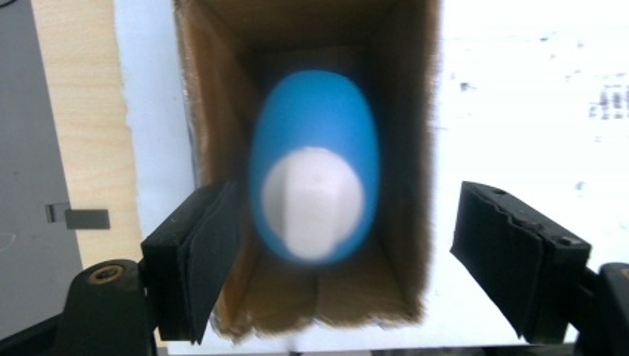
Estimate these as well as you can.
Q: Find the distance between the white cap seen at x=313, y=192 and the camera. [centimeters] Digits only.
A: 11.0
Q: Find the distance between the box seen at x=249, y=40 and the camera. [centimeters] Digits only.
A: 21.7
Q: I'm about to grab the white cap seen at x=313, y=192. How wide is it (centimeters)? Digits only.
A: 3.7
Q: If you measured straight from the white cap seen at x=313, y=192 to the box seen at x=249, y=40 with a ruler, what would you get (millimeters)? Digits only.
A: 151
